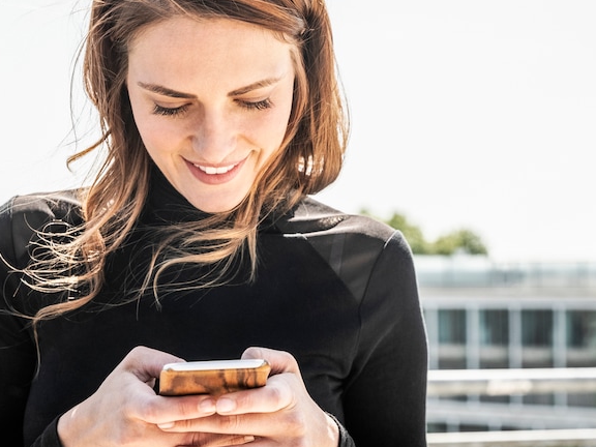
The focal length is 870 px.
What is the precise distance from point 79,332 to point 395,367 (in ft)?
1.41

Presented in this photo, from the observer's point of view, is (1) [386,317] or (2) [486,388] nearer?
(1) [386,317]

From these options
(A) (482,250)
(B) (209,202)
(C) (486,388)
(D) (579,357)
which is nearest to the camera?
(B) (209,202)

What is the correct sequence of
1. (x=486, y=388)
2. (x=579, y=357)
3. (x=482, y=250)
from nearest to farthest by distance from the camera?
(x=486, y=388) < (x=579, y=357) < (x=482, y=250)

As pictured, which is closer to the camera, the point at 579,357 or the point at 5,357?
the point at 5,357

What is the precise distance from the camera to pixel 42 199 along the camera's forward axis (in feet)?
4.03

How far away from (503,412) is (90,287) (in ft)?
76.7

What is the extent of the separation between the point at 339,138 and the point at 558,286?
24.7 metres

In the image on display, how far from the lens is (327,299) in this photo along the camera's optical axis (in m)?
1.21

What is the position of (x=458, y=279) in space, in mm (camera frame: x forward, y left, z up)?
(25178, -4591, -1607)

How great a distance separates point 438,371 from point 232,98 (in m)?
1.86

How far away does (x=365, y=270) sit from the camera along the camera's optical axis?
122cm

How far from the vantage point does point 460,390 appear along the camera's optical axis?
9.21ft

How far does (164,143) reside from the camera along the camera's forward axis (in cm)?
109

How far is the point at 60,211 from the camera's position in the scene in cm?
123

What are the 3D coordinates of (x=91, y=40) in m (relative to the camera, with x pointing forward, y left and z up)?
(1.19, 0.29, 0.25)

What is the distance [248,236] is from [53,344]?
302 millimetres

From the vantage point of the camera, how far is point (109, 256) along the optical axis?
1217mm

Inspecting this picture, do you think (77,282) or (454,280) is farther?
(454,280)

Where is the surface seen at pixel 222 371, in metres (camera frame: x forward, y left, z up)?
(0.81, 0.07, -0.14)

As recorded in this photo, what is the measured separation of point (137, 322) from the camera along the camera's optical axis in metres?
1.17

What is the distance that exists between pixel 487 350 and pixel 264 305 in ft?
76.2

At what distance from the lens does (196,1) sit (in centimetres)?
105
